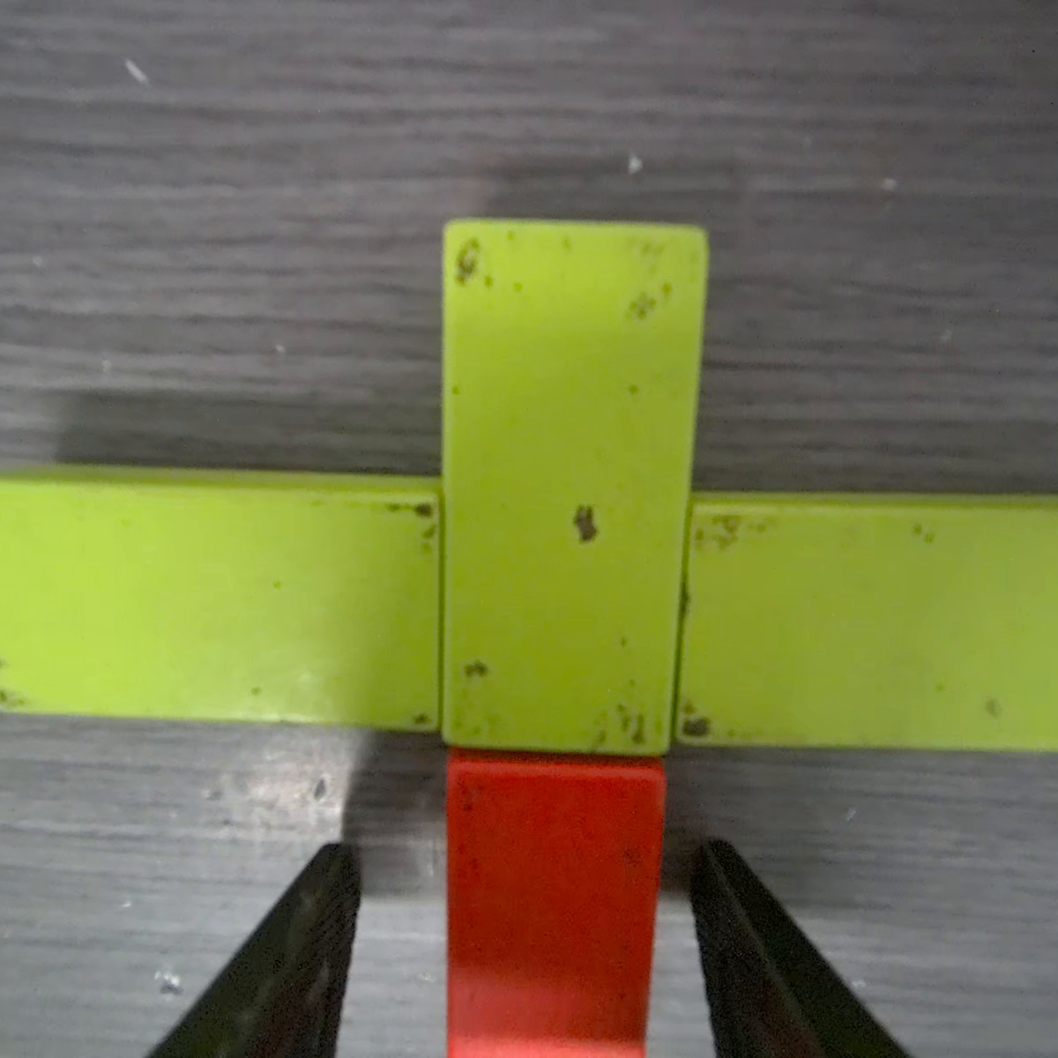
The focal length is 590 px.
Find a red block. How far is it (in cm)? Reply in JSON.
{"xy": [554, 897], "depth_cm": 7.7}
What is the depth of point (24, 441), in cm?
8.4
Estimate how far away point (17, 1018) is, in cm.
10.4
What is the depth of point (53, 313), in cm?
8.0
